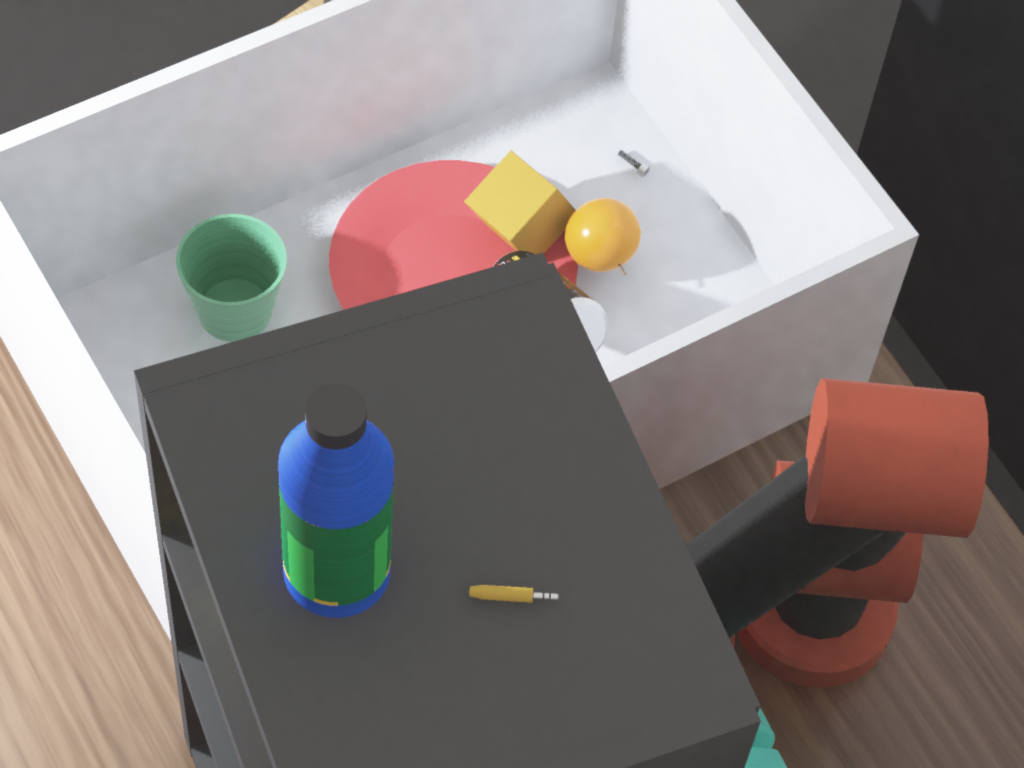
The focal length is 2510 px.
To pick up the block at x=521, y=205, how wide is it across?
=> Approx. 0.08 meters.
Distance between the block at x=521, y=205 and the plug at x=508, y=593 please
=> Approx. 0.74 meters.
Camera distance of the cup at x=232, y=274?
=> Approx. 2.07 meters.
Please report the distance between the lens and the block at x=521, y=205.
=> Approx. 2.04 meters.
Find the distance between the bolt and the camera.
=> Approx. 2.15 meters.
